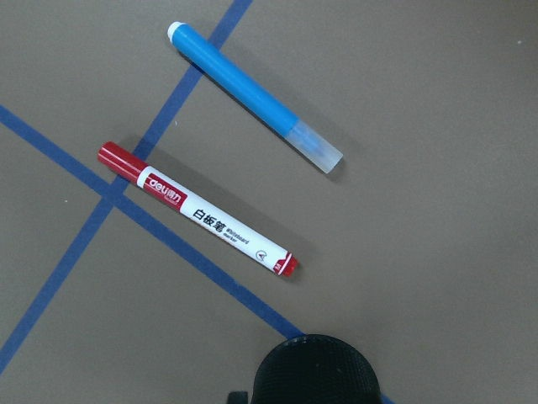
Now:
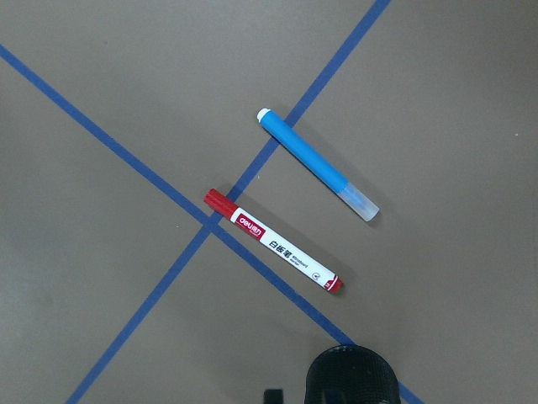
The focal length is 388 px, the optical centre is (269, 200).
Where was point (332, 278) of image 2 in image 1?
[284, 256]
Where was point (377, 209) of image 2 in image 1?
[340, 155]
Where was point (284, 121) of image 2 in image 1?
[207, 41]
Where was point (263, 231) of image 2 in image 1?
[184, 196]
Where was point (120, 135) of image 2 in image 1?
out of view
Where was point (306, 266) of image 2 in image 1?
[246, 242]
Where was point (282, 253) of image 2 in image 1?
[213, 226]
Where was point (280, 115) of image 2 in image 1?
[201, 33]
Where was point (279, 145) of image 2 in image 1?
[202, 75]
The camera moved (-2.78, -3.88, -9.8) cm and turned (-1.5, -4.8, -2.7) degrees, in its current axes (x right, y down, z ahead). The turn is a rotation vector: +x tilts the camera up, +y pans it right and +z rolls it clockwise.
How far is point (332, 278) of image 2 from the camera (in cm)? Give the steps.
Same point in image 1: (284, 256)
Lens distortion: small
With the camera's turn undone = (284, 256) rotated by (1.5, 4.8, 2.7) degrees = (314, 247)
Shift in y = 247 - 278 = -31 px
Pixels from centre = 247 - 200 = 47 px
Depth = (focal length * move down - pixels from centre * move ahead) / shift = (388 * (-3.88) - 47 * (-9.8)) / (-31) = (-1505.44 - (-460.6)) / (-31) = -1044.84 / (-31) = 33.7 cm
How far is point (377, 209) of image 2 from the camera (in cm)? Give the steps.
Same point in image 1: (340, 155)
Lens distortion: small
With the camera's turn undone = (340, 155) rotated by (1.5, 4.8, 2.7) degrees = (377, 148)
Shift in y = 148 - 209 = -61 px
Pixels from centre = 148 - 200 = -52 px
Depth = (focal length * move down - pixels from centre * move ahead) / shift = (388 * (-3.88) - (-52) * (-9.8)) / (-61) = (-1505.44 - 509.6) / (-61) = -2015.04 / (-61) = 33.0 cm
